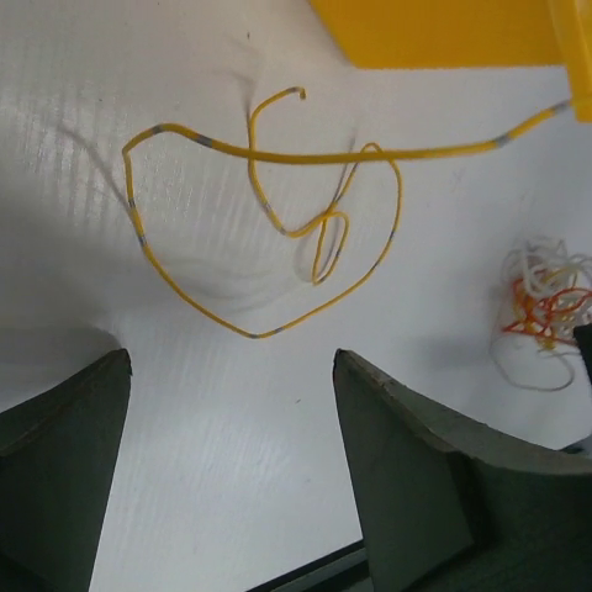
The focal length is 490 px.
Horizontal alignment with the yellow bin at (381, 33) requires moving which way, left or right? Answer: Should be right.
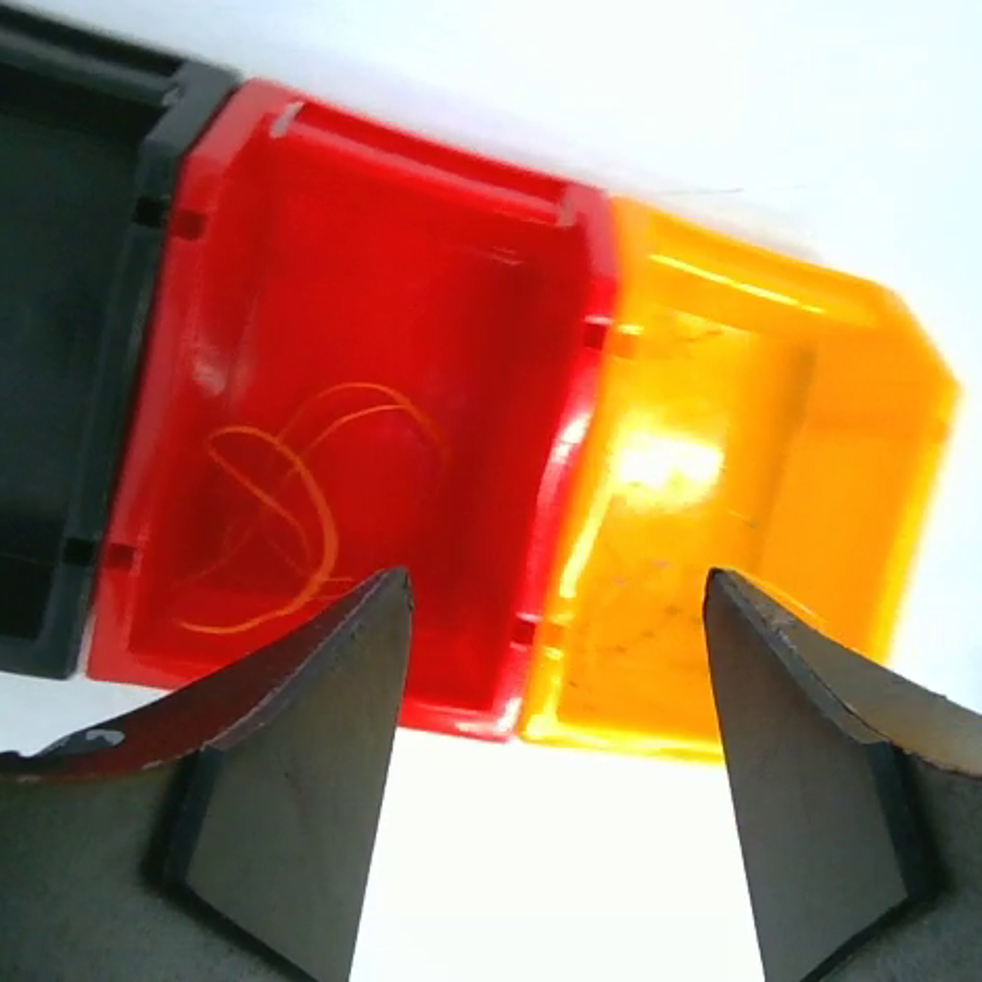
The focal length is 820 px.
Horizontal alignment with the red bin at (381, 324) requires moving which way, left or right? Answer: Should be left.
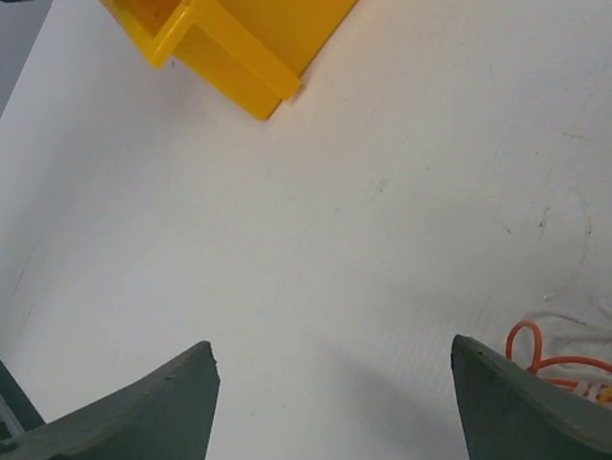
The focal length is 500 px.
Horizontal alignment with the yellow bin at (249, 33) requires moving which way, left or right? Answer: Should be left.
